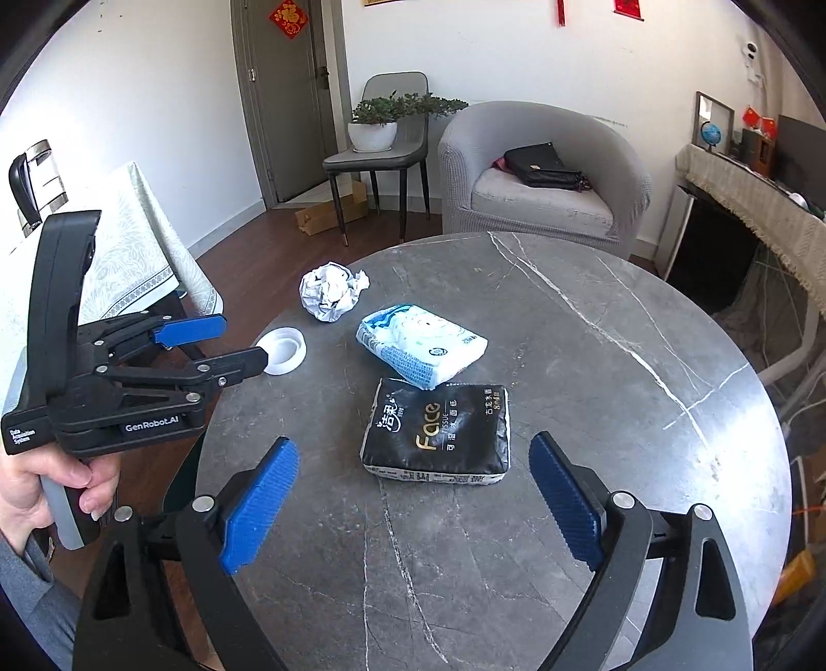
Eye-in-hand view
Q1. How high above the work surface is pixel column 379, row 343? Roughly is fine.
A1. 1 inch

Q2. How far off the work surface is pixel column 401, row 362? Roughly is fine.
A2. 1 inch

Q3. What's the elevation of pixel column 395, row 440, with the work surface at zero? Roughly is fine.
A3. 1 inch

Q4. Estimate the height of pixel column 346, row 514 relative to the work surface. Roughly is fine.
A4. 0 inches

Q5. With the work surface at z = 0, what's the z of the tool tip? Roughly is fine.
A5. 2 inches

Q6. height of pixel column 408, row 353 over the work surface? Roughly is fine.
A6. 1 inch

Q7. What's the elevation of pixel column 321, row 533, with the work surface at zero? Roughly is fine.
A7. 0 inches

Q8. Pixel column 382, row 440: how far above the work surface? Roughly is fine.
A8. 1 inch

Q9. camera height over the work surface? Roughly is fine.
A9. 6 inches

